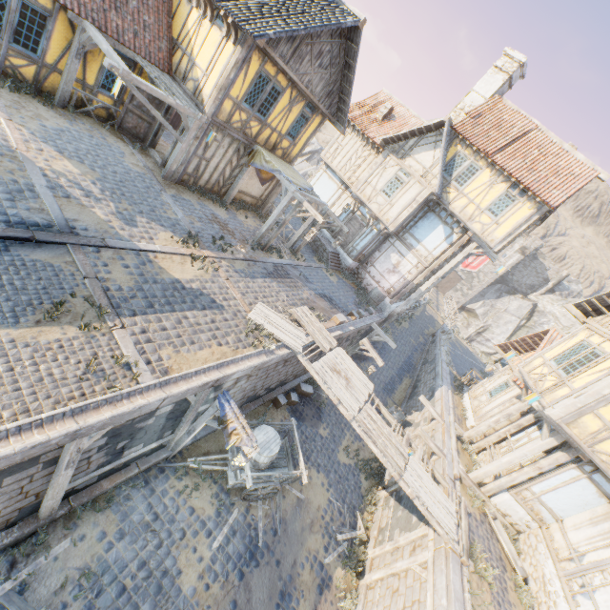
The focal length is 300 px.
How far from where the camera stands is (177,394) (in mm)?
6168

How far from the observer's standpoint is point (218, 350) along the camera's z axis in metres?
7.80

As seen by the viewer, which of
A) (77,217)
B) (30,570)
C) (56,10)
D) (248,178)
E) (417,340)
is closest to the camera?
(30,570)

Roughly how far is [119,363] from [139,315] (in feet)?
4.69

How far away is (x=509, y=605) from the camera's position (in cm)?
852

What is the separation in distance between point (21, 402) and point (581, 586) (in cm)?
1452

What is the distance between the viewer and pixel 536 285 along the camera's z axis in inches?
1875

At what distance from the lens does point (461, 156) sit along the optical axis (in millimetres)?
16750

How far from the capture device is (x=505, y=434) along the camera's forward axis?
43.9ft

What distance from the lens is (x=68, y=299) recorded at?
6.04m

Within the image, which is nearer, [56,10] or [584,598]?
[584,598]

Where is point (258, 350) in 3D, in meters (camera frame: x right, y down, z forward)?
(-1.32, 1.30, 8.73)

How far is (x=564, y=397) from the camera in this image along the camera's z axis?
9.71m

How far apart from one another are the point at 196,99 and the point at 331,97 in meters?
6.01

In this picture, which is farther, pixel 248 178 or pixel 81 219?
pixel 248 178

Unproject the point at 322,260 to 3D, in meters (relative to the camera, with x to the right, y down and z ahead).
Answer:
(1.08, -2.72, 18.75)

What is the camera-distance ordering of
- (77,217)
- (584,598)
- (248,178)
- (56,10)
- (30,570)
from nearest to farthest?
1. (30,570)
2. (77,217)
3. (584,598)
4. (56,10)
5. (248,178)

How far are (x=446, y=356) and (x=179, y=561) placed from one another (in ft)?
67.2

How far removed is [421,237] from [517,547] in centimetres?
1486

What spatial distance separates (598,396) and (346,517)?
903 cm

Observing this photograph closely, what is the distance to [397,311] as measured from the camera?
19.1m

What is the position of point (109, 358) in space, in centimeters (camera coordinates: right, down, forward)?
(-371, 102, 577)

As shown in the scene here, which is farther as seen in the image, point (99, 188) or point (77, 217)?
point (99, 188)
